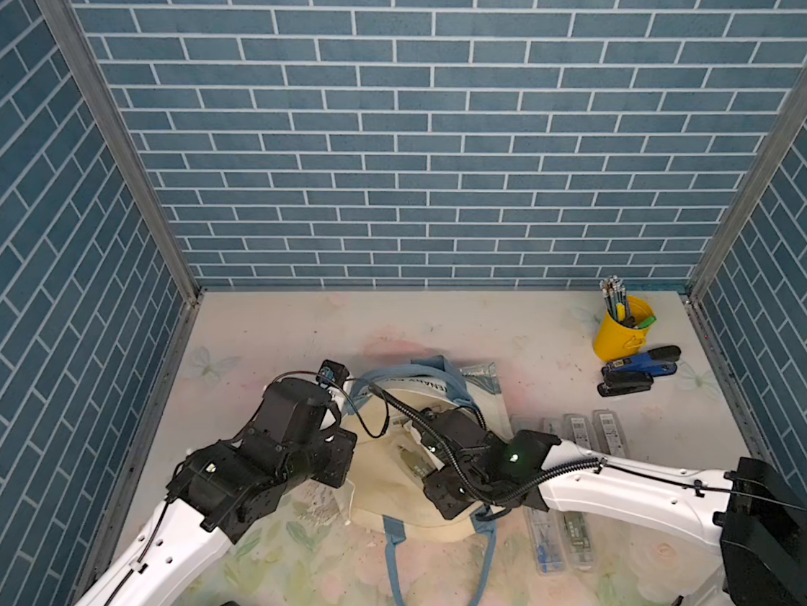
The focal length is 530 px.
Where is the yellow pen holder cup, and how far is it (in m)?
(614, 341), 1.046 m
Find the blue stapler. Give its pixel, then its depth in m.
(662, 360), 1.072 m
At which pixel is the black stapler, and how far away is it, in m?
(615, 382), 1.048 m
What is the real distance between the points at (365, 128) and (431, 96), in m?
0.136
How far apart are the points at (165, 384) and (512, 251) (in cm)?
81.1
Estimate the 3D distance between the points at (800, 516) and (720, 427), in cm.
59.4
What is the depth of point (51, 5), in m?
0.796
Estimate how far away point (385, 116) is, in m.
0.959
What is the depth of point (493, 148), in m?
1.005
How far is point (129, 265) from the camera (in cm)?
104.6
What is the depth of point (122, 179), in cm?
101.6
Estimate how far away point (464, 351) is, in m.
1.130
